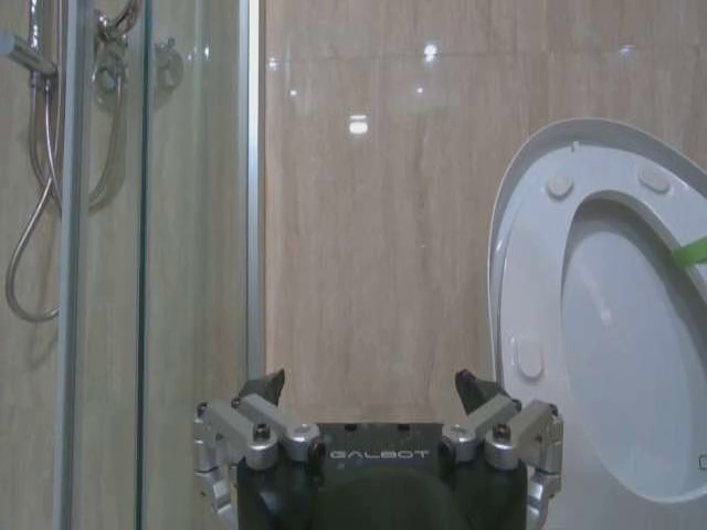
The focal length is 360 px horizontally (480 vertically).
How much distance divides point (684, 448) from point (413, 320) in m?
0.451

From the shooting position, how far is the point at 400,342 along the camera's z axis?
2.559ft

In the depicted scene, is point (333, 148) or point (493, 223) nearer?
point (493, 223)

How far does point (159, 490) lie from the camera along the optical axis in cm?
44.3

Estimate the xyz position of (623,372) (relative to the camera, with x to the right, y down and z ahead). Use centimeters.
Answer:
(36.9, 10.9, 48.6)

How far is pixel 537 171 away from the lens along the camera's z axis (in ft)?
1.841

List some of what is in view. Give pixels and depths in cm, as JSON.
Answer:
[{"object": "lid", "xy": [630, 363], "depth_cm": 48.8}]

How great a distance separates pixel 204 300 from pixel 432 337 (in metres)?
0.461

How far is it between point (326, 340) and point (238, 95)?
1.457 ft

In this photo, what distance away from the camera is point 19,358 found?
2.458 feet

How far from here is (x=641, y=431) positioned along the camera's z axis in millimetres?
468

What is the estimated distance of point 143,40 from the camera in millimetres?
442

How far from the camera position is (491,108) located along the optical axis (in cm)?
82.1

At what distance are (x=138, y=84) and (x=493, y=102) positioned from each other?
0.707 meters

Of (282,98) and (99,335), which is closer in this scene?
(99,335)

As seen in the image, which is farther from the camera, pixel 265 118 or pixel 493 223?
pixel 265 118

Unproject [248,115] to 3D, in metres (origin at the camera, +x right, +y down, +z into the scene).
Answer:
(-0.240, -0.254, 0.807)

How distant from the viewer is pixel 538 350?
447 mm
